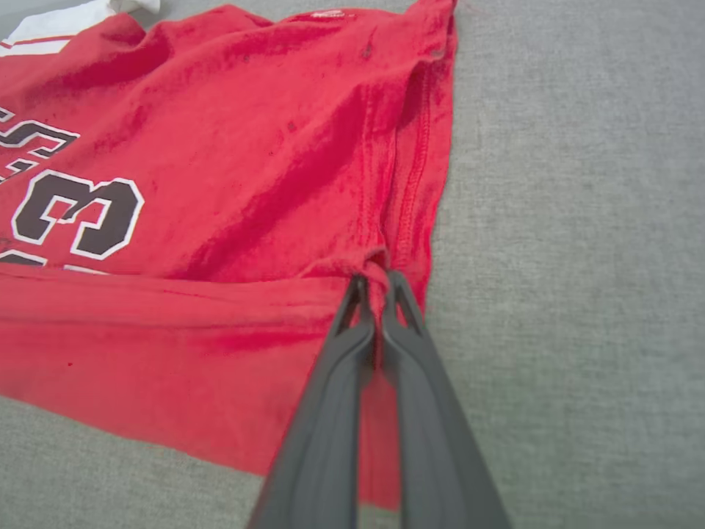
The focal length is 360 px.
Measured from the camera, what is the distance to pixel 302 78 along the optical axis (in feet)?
0.651

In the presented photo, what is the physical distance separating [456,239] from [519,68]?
0.107m

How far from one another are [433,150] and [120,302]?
0.510 feet

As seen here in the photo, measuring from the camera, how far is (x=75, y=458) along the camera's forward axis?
0.156m

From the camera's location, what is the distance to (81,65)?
0.219 meters

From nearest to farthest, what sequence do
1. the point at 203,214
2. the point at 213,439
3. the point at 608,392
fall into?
the point at 608,392
the point at 213,439
the point at 203,214

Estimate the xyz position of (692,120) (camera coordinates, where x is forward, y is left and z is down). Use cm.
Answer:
(14.9, -15.7, -6.7)

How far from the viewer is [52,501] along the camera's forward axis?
0.153 m

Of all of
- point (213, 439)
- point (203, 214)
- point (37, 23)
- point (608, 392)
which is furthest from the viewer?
point (37, 23)

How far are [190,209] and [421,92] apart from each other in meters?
0.129

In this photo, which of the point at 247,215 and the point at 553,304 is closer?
the point at 553,304

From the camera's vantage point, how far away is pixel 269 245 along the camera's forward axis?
168 millimetres

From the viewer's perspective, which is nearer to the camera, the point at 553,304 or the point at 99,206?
the point at 553,304

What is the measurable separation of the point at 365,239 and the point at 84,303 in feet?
0.424

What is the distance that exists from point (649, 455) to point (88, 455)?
21.7 cm

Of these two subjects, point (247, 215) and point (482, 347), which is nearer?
point (482, 347)

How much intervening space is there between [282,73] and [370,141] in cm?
7.7

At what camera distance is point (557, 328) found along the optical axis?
0.129 metres

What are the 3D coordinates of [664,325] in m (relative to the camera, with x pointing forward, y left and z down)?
(0.122, -0.114, 0.022)

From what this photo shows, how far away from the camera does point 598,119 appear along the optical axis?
0.520 feet

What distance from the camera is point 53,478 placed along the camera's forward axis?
0.155 meters

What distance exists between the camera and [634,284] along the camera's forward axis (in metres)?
0.128

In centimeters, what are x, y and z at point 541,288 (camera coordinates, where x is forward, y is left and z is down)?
(13.5, -7.4, 0.9)
